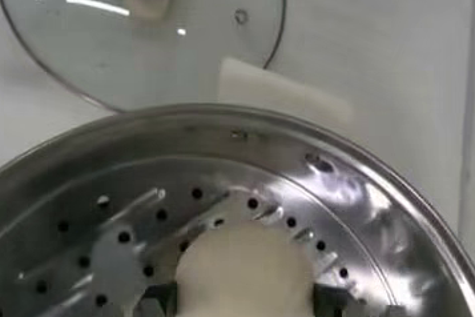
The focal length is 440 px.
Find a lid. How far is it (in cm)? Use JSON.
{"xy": [132, 15], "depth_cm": 39.5}
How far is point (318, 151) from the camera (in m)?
0.216
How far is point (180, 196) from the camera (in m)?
0.256
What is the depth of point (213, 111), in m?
0.192
